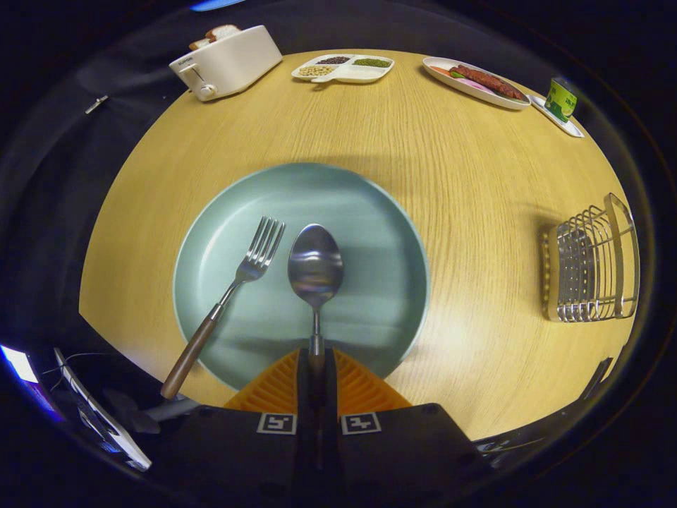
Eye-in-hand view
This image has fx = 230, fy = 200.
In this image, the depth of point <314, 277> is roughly 16 centimeters.
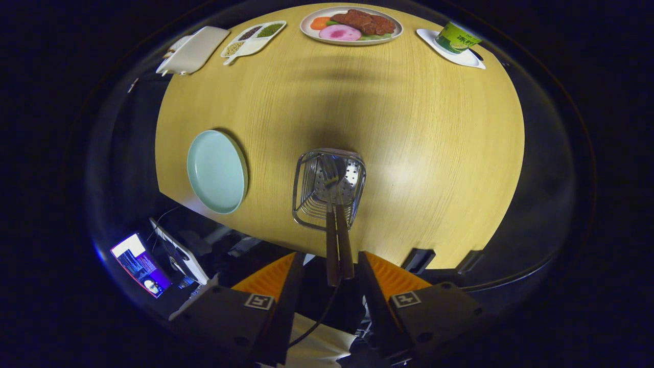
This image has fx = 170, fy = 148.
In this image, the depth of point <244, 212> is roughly 35 centimeters.
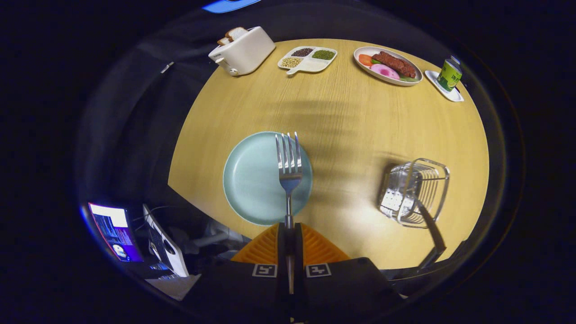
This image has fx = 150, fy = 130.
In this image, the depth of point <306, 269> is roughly 6 centimeters.
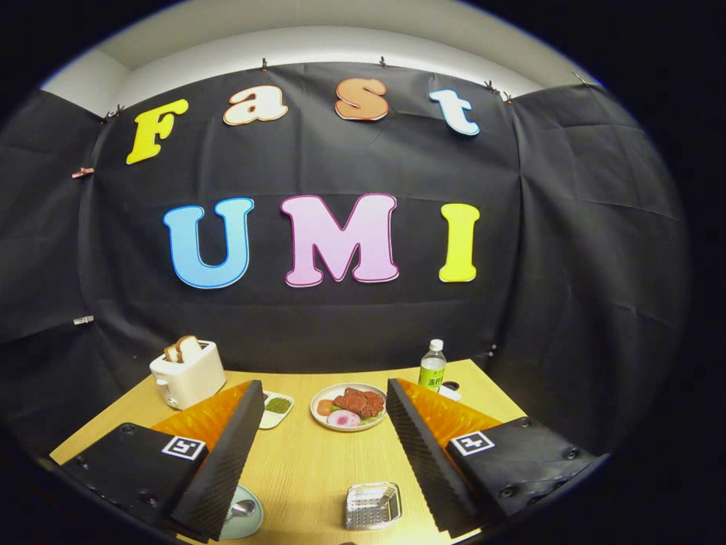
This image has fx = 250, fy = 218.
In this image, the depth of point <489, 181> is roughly 87 centimeters.
